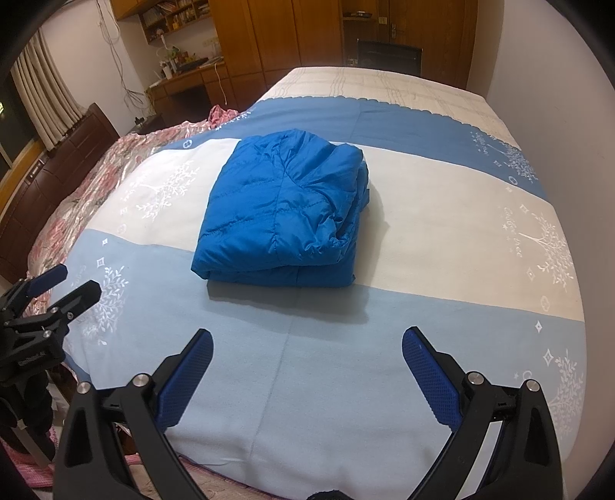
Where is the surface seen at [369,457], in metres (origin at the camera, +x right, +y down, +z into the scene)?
(0.079, 0.248, 0.214)

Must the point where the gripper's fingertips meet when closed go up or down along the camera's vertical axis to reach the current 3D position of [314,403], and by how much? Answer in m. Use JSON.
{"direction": "down", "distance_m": 0.144}

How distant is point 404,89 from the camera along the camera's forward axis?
72.8cm

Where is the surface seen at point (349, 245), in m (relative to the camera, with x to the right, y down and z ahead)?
(0.052, -0.020, 0.292)

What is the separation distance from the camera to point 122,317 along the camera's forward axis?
1.128 feet

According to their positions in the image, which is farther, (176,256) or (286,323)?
(176,256)

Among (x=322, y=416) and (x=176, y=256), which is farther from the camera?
(x=176, y=256)

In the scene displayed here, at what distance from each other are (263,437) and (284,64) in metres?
2.472

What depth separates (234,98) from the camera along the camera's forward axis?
200.1 cm

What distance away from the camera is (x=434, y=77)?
56.90 inches

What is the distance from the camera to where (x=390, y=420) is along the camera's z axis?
238 millimetres

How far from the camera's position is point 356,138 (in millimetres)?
525

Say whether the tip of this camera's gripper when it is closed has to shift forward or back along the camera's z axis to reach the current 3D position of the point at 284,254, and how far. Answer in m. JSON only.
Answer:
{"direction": "forward", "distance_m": 0.142}

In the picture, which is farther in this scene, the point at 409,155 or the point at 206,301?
the point at 409,155

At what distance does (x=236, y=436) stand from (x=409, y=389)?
23.8cm

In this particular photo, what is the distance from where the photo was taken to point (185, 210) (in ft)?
1.505

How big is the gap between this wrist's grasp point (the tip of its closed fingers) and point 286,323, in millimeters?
199

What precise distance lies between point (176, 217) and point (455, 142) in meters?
0.754

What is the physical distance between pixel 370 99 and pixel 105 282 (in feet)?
3.122

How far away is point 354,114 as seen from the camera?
1.953 ft

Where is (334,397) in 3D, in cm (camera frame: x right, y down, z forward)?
(3.4, 17.3, 26.2)

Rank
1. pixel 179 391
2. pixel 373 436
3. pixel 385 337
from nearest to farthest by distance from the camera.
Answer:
pixel 179 391, pixel 373 436, pixel 385 337

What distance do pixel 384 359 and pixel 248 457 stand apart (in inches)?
9.03

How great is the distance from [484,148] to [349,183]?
22.55 inches

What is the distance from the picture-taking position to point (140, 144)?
56.21 inches

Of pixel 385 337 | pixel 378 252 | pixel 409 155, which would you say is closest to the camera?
pixel 385 337

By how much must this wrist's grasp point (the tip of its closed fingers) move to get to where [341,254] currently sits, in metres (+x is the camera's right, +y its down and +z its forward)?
(0.038, -0.044, 0.141)
